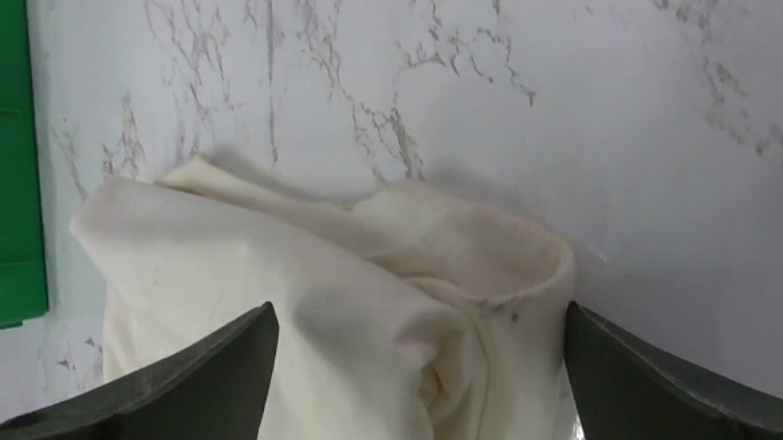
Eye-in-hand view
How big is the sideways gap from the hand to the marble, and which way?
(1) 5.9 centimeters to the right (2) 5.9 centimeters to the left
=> 1
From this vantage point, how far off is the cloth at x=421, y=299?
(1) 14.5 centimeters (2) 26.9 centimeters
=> 1
